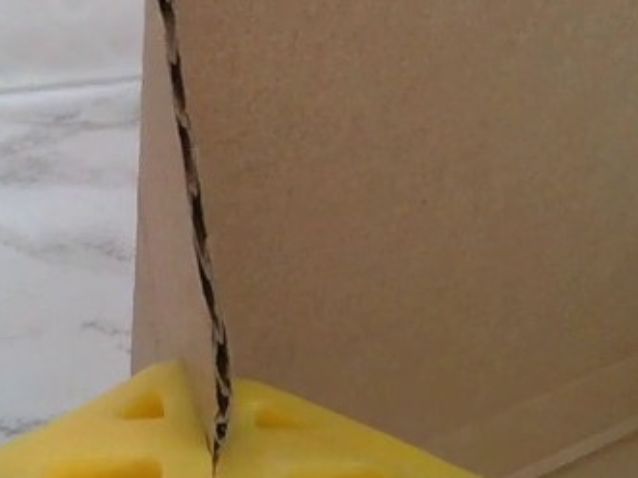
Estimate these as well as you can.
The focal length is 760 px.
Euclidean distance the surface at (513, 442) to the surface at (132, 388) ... 18.3 cm.
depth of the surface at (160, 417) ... 8.0 cm.
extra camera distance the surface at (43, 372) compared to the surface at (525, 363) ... 8.6 cm.
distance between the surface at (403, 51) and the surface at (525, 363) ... 12.5 cm.
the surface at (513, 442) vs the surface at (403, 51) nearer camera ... The surface at (403, 51).
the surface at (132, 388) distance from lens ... 8.5 cm.
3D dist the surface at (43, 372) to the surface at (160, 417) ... 23.0 cm.
